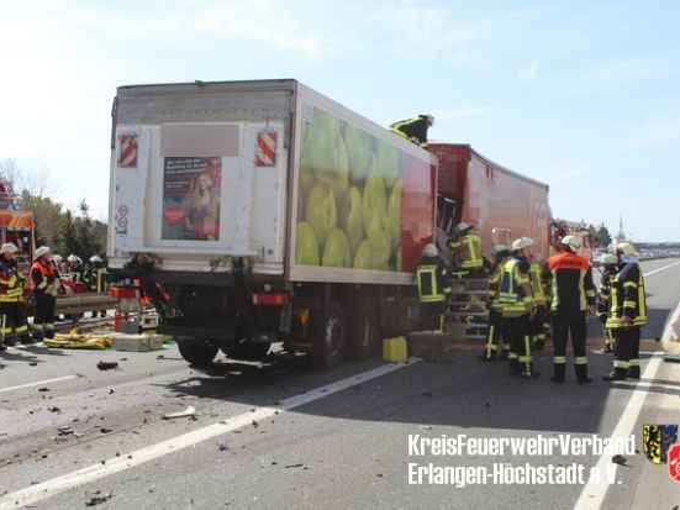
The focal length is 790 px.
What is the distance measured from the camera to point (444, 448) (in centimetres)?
616

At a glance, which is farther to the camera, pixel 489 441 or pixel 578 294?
pixel 578 294

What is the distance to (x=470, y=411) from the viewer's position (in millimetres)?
7581

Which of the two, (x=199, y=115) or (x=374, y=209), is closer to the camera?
(x=199, y=115)

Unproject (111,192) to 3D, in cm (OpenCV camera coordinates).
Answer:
(-275, -76, 946)

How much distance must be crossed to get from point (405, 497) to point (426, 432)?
175 cm

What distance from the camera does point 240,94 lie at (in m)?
8.89

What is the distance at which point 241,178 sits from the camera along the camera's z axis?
8.79 metres

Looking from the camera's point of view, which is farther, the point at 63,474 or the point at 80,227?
the point at 80,227

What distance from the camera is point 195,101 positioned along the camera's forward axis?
912 cm

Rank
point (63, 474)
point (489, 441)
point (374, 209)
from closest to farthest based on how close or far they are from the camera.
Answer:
point (63, 474) < point (489, 441) < point (374, 209)

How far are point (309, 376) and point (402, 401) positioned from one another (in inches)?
76.2

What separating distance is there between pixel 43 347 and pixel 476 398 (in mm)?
7684

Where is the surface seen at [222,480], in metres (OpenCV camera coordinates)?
(-0.77, 1.49, 5.17)

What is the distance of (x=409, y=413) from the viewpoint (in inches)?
294

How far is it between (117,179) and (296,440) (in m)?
4.50

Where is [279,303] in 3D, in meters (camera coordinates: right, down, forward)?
(-0.67, 0.53, 8.70)

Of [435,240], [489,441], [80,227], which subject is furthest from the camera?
[80,227]

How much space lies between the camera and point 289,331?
29.6 ft

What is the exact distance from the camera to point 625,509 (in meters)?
4.81

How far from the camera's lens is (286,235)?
8.66 metres

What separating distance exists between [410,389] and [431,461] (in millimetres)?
3022

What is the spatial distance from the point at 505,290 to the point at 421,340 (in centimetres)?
187
